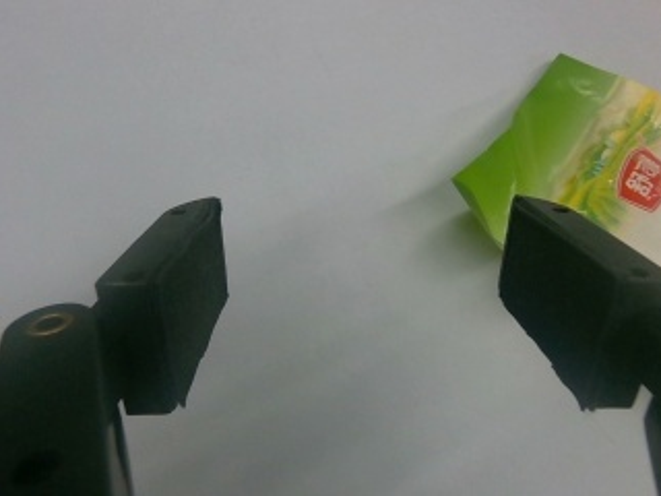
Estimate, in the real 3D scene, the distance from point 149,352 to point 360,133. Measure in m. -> around 0.159 meters
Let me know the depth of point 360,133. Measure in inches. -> around 8.3 inches
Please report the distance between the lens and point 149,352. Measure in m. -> around 0.077 meters
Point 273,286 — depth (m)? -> around 0.171 meters
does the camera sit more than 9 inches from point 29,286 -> no
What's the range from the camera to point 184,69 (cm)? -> around 21.8 centimeters
